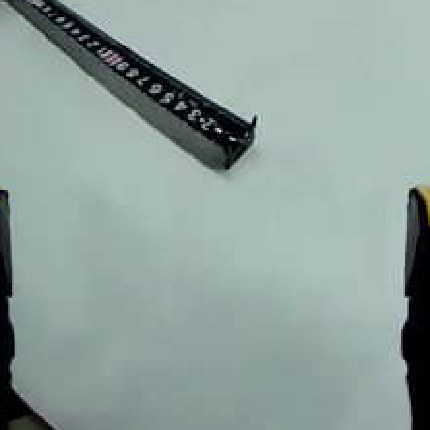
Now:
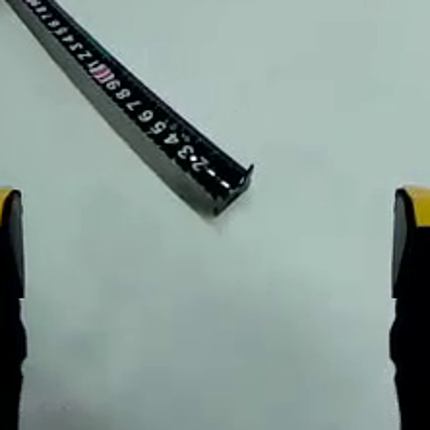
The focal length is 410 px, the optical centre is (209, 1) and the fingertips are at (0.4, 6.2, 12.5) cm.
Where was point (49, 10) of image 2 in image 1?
[55, 10]
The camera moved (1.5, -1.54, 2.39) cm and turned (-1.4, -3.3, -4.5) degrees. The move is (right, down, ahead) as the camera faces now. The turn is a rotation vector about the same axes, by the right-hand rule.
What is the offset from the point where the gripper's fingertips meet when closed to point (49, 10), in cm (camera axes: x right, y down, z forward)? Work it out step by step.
In image 1: (55, 10)
Lens distortion: significant, but it mostly cancels in the depth
Corrected for the turn = (55, 10) rotated by (1.4, 3.3, 4.5) degrees = (82, -11)
Parallax in x = 82 - 49 = 33 px
Pixels from centre = 82 - 209 = -127 px
Depth = (focal length · move right - pixels from centre · move ahead) / parallax = (410 · 1.5 - (-127) · 2.39) / 33 = (615 - (-303.53)) / 33 = 918.53 / 33 = 27.8 cm
Right of the camera ≈ -11.5 cm
Down from the camera ≈ 0.6 cm
Offset = (right, down, depth) - fingertips = (-11.5, 0.6, 27.8) - (0.4, 6.2, 12.5) = (-11.9, -5.6, 15.3) cm
Between the fingers? no
